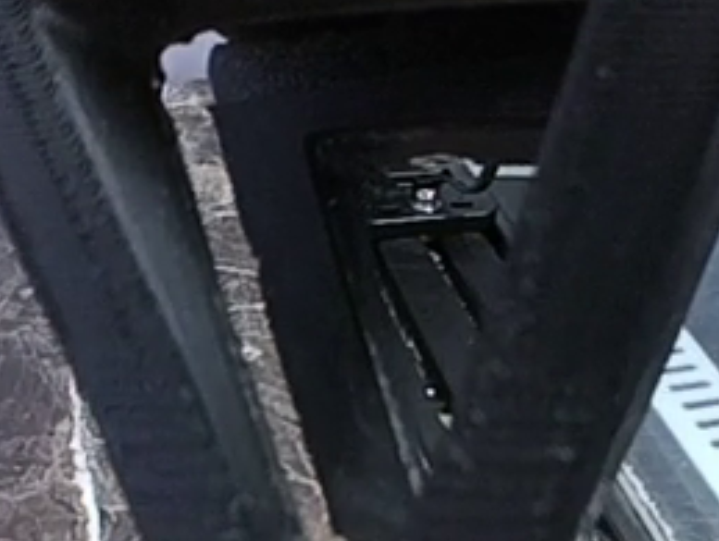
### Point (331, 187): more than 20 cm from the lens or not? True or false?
false

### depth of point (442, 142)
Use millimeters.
approximately 101 mm

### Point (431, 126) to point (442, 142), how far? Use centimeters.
approximately 0.4 cm

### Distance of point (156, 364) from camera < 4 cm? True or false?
false

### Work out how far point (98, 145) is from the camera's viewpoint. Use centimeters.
approximately 6.2 cm

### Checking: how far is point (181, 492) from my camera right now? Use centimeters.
approximately 6.2 cm

